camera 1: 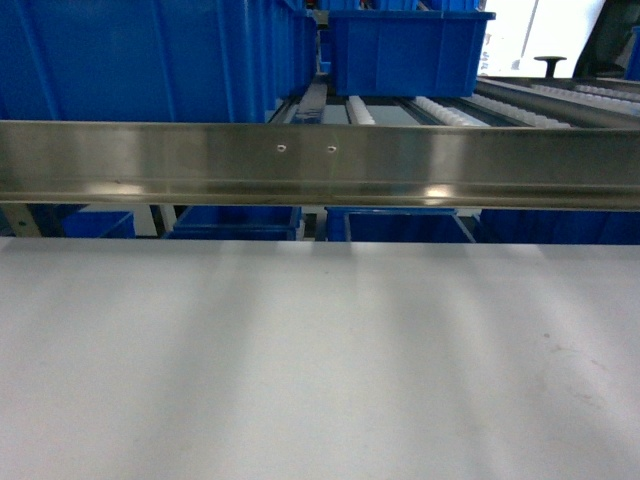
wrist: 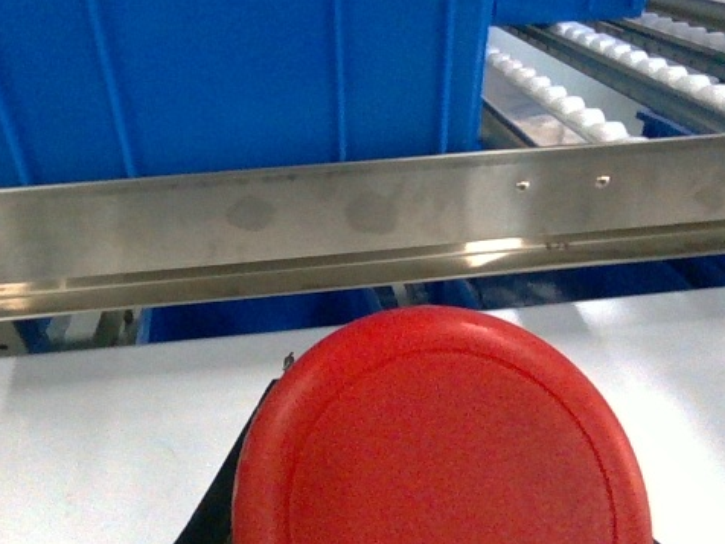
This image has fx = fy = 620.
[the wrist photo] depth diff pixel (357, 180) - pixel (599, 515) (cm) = 33.5
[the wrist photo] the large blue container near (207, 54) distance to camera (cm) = 34.7
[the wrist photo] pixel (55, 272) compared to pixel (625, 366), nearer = pixel (55, 272)
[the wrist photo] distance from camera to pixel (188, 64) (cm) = 34.9
